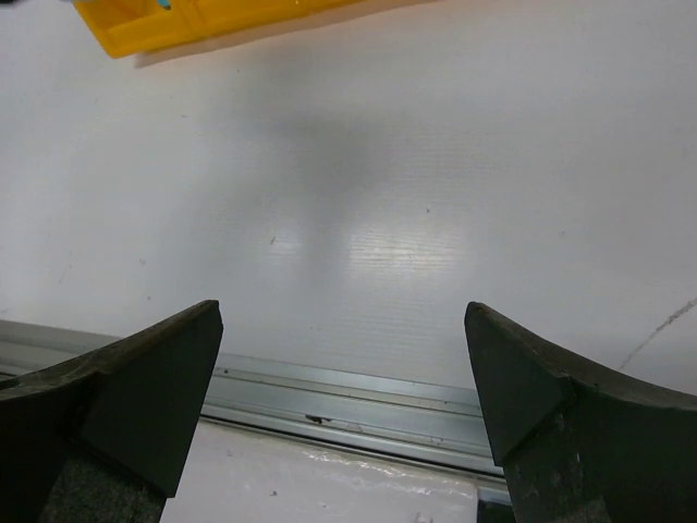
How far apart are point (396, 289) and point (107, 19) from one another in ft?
1.353

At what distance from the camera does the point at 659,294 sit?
280mm

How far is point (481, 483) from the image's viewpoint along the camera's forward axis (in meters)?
0.314

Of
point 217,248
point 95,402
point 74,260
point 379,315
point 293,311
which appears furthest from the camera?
point 74,260

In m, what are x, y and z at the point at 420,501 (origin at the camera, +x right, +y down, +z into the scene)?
(0.048, 0.186, 0.323)

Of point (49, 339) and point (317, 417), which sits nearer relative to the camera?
point (317, 417)

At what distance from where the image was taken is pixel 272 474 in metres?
0.370

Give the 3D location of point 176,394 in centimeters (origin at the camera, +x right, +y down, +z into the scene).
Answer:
(-4.9, 3.7, 11.4)

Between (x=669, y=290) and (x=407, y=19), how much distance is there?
28.9cm

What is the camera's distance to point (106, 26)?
0.438 m

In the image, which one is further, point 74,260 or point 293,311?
point 74,260

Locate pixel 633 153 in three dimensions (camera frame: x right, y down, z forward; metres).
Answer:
(0.190, -0.073, 0.292)

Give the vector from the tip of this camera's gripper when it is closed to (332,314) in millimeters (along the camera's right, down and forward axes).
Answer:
(-16, 29, 216)

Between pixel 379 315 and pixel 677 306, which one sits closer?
pixel 677 306

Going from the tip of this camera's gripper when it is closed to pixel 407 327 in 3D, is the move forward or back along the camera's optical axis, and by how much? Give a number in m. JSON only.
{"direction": "forward", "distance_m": 0.192}

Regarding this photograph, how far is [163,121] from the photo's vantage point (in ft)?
1.492

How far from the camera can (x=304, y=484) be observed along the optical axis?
359mm

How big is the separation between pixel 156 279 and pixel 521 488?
42.5 cm

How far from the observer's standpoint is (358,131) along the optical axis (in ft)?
1.212

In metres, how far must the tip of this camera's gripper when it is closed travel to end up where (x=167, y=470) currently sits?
0.069

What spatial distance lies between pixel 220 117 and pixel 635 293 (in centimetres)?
39.1

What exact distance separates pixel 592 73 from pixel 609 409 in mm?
315

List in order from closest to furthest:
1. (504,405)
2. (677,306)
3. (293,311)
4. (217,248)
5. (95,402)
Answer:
(95,402) < (504,405) < (677,306) < (293,311) < (217,248)

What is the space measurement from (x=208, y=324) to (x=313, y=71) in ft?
1.047

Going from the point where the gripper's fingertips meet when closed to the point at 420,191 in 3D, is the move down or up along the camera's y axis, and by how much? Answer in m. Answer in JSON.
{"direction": "up", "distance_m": 0.073}

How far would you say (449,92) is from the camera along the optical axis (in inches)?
13.50

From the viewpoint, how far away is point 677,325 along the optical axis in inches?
10.83
